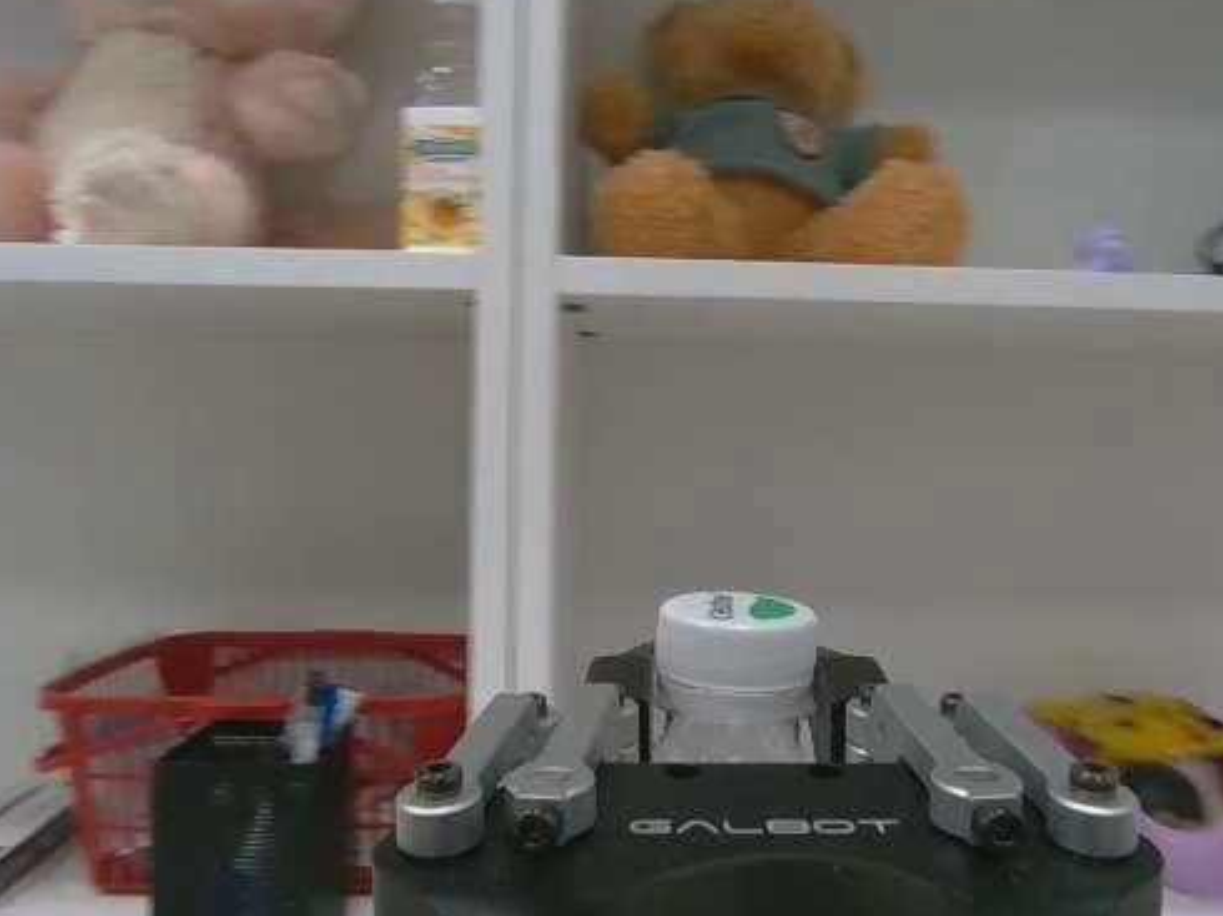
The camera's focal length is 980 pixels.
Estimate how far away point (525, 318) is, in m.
0.462
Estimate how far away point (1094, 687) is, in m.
0.713
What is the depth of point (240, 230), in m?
0.531
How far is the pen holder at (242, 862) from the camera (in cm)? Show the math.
Real span ~ 8.4 cm
Opposite edges: (155, 862), (345, 862)
Span in pixels = 345 - 155 = 190 px
Depth = focal length * real span / span in pixels = 980 * 8.4 / 190 = 43.3 cm
